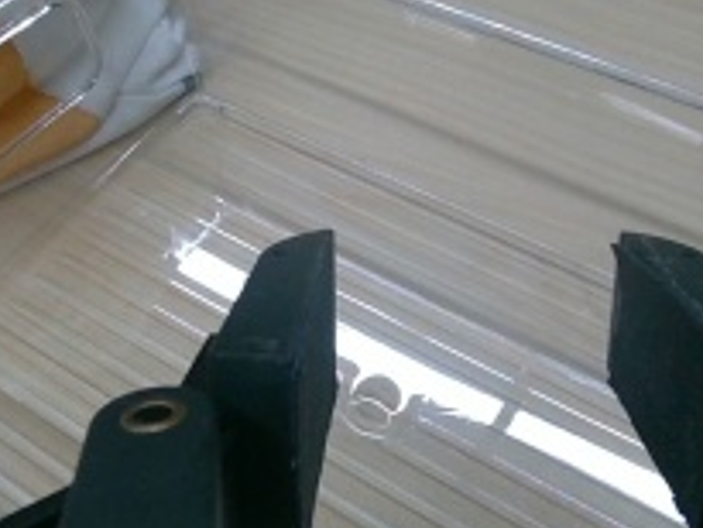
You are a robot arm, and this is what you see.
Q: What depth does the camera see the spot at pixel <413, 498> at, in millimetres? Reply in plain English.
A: The camera sees the spot at pixel <413, 498> at a depth of 197 mm.
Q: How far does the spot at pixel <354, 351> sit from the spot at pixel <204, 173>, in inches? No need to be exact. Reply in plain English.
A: The spot at pixel <204, 173> and the spot at pixel <354, 351> are 4 in apart.
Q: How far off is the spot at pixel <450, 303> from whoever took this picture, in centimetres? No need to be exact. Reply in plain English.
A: Relative to the camera, the spot at pixel <450, 303> sits at a depth of 23 cm.
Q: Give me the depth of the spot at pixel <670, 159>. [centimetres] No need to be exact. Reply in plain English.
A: The distance from the camera to the spot at pixel <670, 159> is 26 cm.
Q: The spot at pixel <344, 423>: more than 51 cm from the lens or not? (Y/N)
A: N
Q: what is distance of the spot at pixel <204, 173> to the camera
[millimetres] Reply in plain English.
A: Relative to the camera, the spot at pixel <204, 173> sits at a depth of 269 mm.
